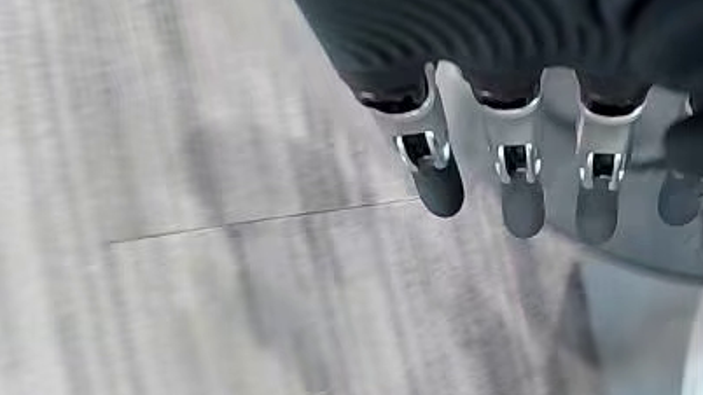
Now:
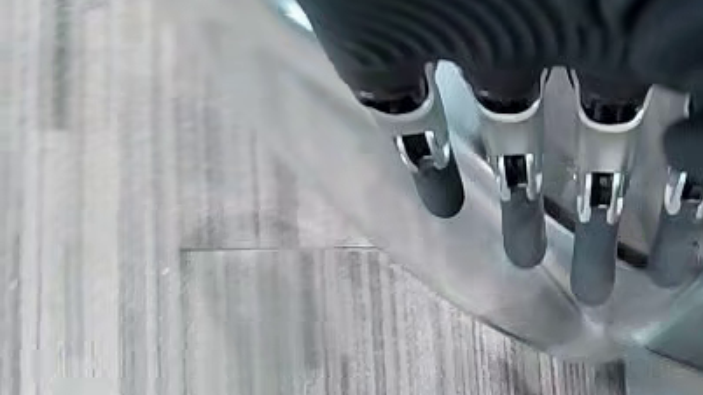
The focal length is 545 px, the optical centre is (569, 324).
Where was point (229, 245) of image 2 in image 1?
[154, 232]
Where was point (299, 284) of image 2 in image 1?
[235, 262]
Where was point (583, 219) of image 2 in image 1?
moved
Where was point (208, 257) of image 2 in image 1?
[133, 248]
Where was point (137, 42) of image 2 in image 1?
[17, 31]
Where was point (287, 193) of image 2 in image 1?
[204, 168]
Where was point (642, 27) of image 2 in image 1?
on the gripper
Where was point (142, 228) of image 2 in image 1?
[58, 227]
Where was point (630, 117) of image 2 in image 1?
on the gripper
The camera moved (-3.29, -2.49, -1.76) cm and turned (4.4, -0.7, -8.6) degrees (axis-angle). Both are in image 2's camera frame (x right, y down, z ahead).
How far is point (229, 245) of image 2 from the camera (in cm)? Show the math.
Match in image 1: (154, 232)
Lens distortion: small
Without the rotation = (154, 232) rotated by (-4.4, 0.7, 8.6) degrees = (185, 216)
Parallax in x = 185 - 229 = -44 px
Pixels from centre = 185 - 569 = -384 px
Depth = (focal length · move right - pixels from centre · move ahead) / parallax = (545 · (-3.29) - (-384) · (-1.76)) / (-44) = (-1793.05 - 675.84) / (-44) = -2468.89 / (-44) = 56.1 cm
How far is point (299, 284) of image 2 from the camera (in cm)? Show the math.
Match in image 1: (235, 262)
Lens distortion: small
Without the rotation = (235, 262) rotated by (-4.4, 0.7, 8.6) degrees = (257, 256)
Parallax in x = 257 - 299 = -42 px
Pixels from centre = 257 - 569 = -312 px
Depth = (focal length · move right - pixels from centre · move ahead) / parallax = (545 · (-3.29) - (-312) · (-1.76)) / (-42) = (-1793.05 - 549.12) / (-42) = -2342.17 / (-42) = 55.8 cm
